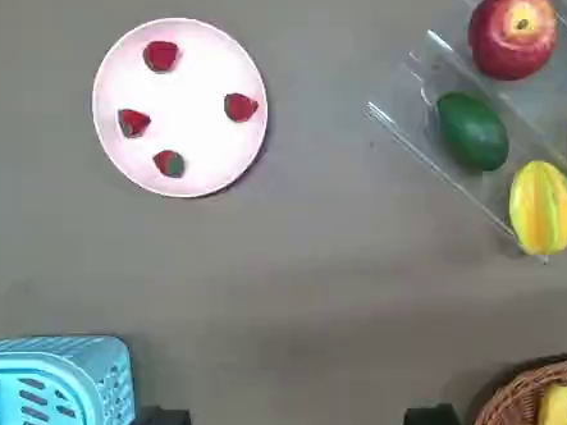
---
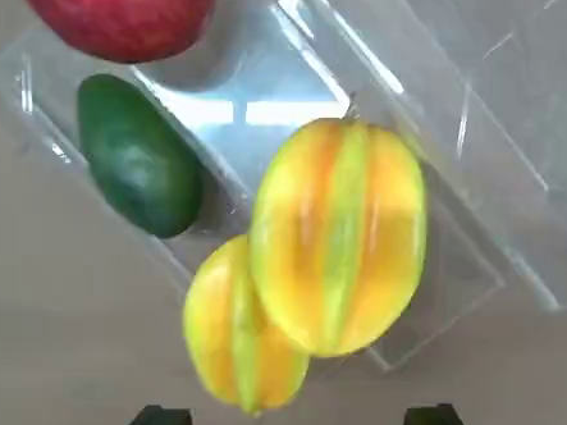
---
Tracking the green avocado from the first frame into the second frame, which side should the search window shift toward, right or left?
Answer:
left
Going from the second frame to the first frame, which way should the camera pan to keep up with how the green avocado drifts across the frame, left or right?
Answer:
right
